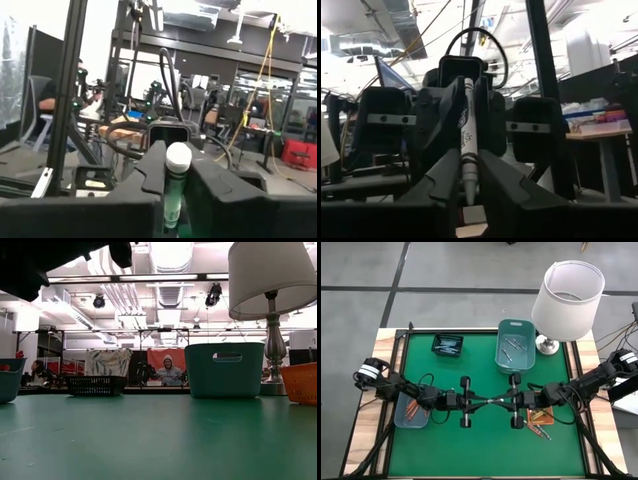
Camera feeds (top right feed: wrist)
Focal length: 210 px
Along the direction of approach, how far does the grey-white crayon @ (468, 138) lie ahead of the tips in mm? Answer: 7 millimetres
Move the jaws to point at the grey-white crayon @ (468, 138): how far each way in mm? Answer: 0 millimetres to the left, 8 millimetres up
